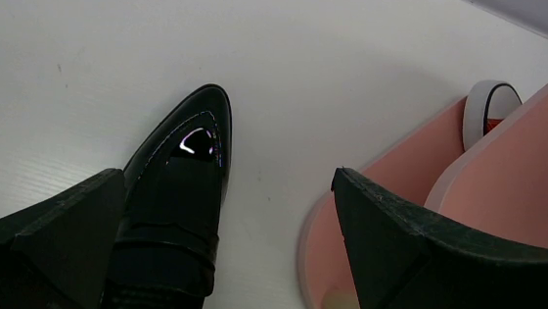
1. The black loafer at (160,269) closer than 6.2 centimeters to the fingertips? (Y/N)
N.
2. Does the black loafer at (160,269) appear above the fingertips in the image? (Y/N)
N.
